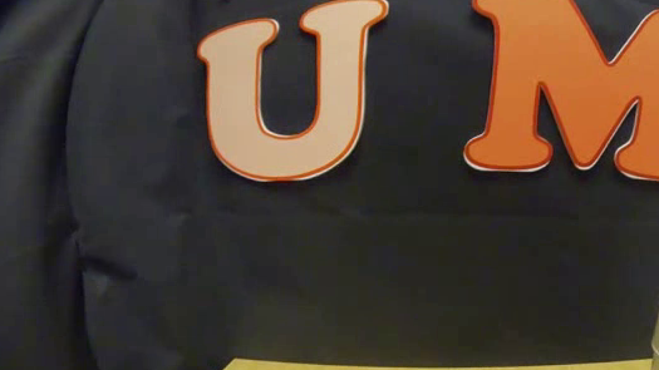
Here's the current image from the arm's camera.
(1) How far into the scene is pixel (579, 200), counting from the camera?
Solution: 51.3 centimeters
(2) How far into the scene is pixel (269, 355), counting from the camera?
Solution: 72.4 centimeters
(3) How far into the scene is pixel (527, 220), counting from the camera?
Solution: 54.2 centimeters
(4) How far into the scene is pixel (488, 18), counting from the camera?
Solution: 50.7 centimeters
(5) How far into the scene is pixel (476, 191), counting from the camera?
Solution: 55.9 centimeters
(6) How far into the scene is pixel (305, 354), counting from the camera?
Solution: 70.3 centimeters
